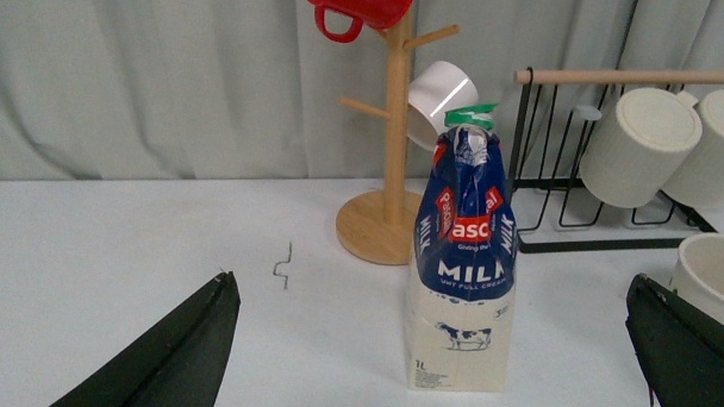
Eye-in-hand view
Q: Is the green cap at <478, 116> found on the right side of the jaws from the camera's view?
A: yes
Q: Can you tell me the distance from the gripper's fingers to the small white cup at <647, 135>? Give it in centimeters. Leave out the unit.
A: 38.4
Q: Robot, how far forward along the gripper's axis is the green cap at <478, 116> from your fingertips? Give it in centimeters. Leave out the unit.
A: 19.1
